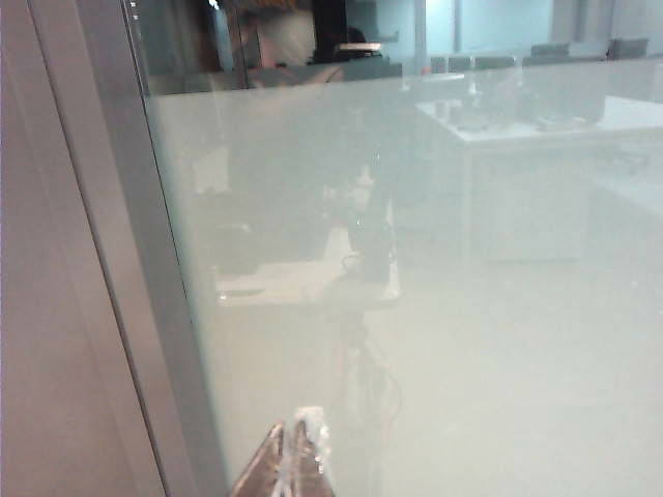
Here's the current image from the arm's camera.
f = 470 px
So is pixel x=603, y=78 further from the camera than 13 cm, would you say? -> Yes.
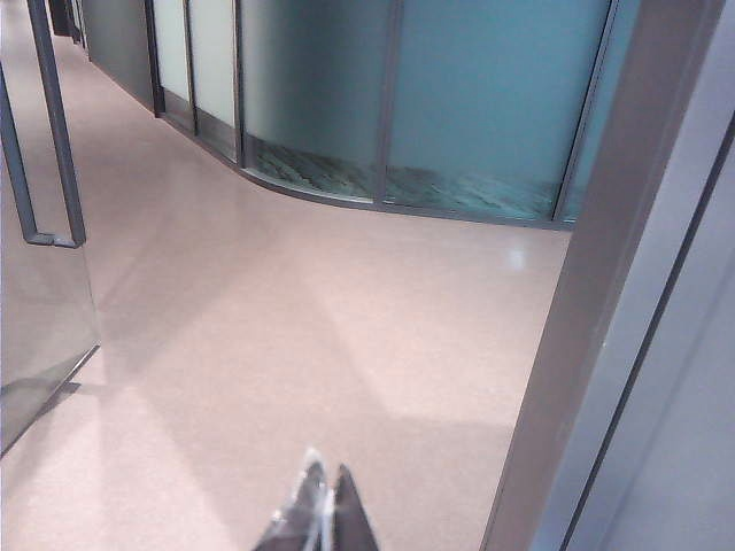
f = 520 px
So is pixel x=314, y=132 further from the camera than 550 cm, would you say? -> No.
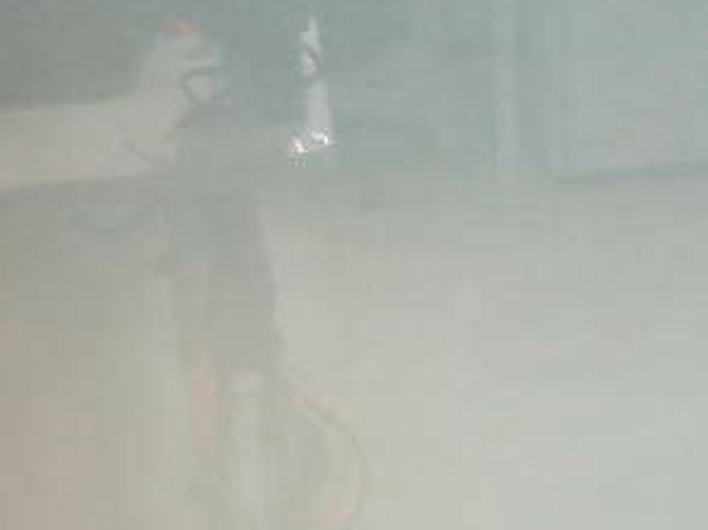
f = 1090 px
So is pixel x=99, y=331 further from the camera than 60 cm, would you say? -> No.
